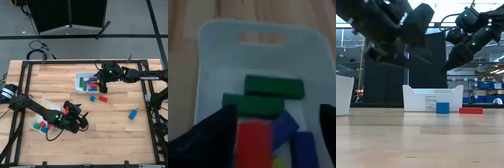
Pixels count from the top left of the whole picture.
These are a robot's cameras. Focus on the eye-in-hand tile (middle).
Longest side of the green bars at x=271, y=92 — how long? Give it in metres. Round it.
about 0.08 metres
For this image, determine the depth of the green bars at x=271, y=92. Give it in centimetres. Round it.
about 25 centimetres
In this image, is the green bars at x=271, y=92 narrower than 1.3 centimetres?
no
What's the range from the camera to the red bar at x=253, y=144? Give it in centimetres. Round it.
about 19 centimetres
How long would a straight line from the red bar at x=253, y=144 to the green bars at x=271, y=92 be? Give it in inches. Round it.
about 3 inches
